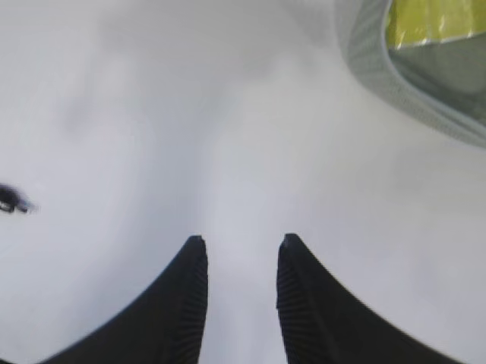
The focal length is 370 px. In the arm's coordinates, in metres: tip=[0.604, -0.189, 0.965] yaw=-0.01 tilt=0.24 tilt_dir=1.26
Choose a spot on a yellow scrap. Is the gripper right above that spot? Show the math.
Yellow scrap: pixel (433, 18)
Going straight down, the gripper lands at: (220, 157)
Gap right in the image ≈ 0.159 m
Gap up in the image ≈ 0.104 m
Image right, in the arm's axes = (cos(yaw), sin(yaw)) = (cos(-0.01), sin(-0.01)) = (1.000, -0.010)
Image up, in the arm's axes = (-sin(yaw), cos(yaw)) = (0.010, 1.000)
Move = gap right × image right + gap up × image up = 0.159 × (1.000, -0.010) + 0.104 × (0.010, 1.000) = (0.160, 0.102) m
Goal = tip + move = (0.604, -0.189) + (0.160, 0.102) = (0.764, -0.087) m
Length of the move = √(0.160² + 0.102²) = 0.190 m
Lined up (within 0.02 m)? 0.190 ≥ 0.02, so no
